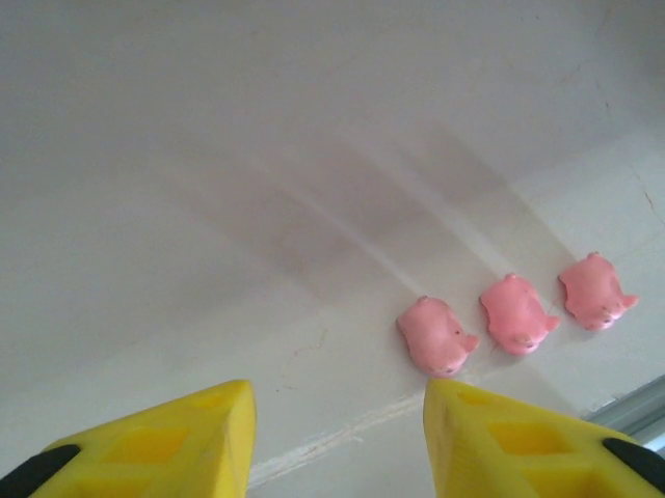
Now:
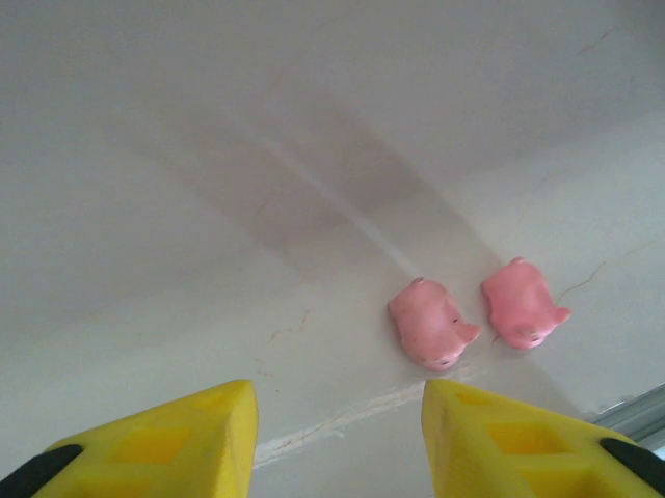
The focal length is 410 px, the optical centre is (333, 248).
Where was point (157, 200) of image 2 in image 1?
[190, 238]
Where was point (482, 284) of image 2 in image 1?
[480, 298]
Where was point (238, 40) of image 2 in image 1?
[254, 93]
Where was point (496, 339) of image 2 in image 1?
[495, 348]
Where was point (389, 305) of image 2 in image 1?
[397, 321]
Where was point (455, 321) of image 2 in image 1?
[457, 333]
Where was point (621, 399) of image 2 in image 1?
[613, 397]
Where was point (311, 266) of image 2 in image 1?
[326, 289]
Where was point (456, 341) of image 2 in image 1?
[459, 351]
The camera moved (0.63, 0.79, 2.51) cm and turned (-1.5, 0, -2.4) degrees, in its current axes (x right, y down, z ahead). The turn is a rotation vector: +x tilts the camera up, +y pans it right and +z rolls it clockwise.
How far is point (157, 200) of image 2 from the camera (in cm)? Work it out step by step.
Same point in image 1: (190, 238)
Lens distortion: small
With the camera's turn undone = (190, 238) rotated by (1.5, 0, 2.4) degrees = (191, 221)
Disparity in x = 191 - 157 = 34 px
Pixels from centre = 191 - 333 = -142 px
Depth = (focal length * move right - pixels from centre * move ahead) / disparity = (410 * 0.63 - (-142) * 2.51) / 34 = (258.3 - (-356.42)) / 34 = 614.72 / 34 = 18.1 cm
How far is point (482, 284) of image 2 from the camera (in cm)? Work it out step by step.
Same point in image 1: (480, 298)
Lens distortion: small
With the camera's turn undone = (480, 298) rotated by (1.5, 0, 2.4) degrees = (478, 293)
Disparity in y = 293 - 284 = 9 px, too small to triangulate
Depth by eye ~ 22.4 cm
